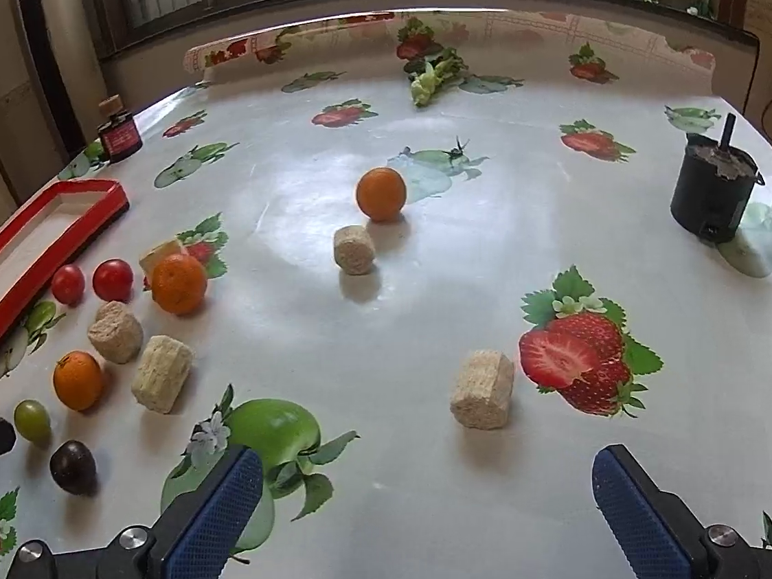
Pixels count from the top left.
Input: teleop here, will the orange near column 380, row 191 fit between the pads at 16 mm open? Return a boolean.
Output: false
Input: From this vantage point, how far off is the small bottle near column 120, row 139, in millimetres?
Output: 425 mm
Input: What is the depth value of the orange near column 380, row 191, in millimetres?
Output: 260 mm
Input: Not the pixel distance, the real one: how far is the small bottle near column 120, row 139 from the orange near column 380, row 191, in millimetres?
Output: 458 mm
